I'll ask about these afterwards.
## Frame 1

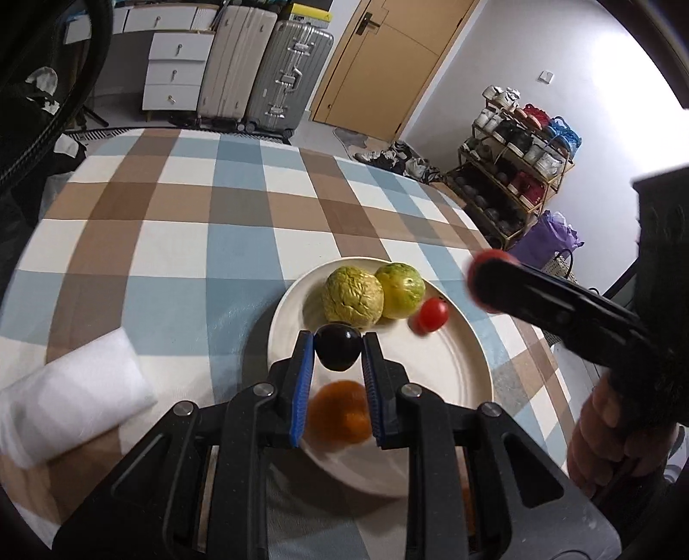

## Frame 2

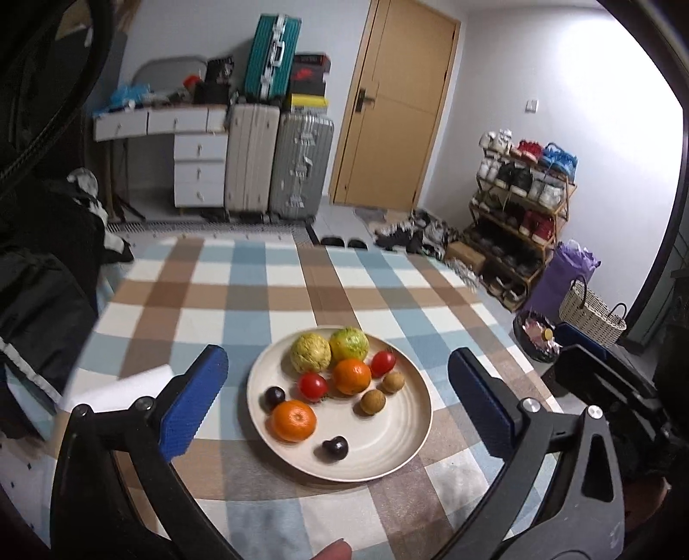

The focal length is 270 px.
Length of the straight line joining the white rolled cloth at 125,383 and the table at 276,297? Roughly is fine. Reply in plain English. A string stretched from the white rolled cloth at 125,383 to the table at 276,297 would measure 0.27 m.
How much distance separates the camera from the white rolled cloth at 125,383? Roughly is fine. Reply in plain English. The distance between the camera and the white rolled cloth at 125,383 comes out to 0.18 m.
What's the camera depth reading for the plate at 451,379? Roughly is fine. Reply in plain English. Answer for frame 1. From the lens, the plate at 451,379 is about 0.22 m away.
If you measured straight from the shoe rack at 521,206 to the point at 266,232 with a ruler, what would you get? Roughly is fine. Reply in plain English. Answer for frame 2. Measured point to point, the shoe rack at 521,206 and the point at 266,232 are 1.65 m apart.
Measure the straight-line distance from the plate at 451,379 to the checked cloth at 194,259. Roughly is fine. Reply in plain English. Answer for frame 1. The distance separating the plate at 451,379 and the checked cloth at 194,259 is roughly 0.26 m.
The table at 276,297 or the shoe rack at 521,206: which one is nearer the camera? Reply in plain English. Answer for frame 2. Of the table at 276,297 and the shoe rack at 521,206, the shallower in depth is the table.
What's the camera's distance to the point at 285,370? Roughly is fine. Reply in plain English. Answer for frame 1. The camera sees the point at 285,370 at a depth of 0.09 m.
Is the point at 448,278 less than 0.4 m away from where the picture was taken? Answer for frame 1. Yes.
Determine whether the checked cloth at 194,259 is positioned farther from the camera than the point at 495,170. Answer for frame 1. No.
